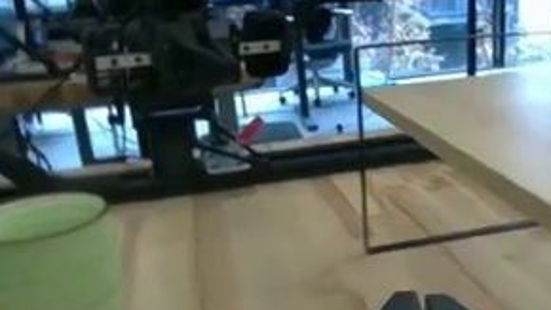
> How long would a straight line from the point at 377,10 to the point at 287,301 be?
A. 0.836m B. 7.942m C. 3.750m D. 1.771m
C
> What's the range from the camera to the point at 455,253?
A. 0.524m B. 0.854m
A
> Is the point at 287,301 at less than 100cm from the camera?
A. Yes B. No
A
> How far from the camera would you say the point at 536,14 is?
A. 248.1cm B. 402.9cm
B
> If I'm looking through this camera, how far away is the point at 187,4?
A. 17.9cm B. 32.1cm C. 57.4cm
C
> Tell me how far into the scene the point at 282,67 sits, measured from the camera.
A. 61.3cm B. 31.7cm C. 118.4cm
A
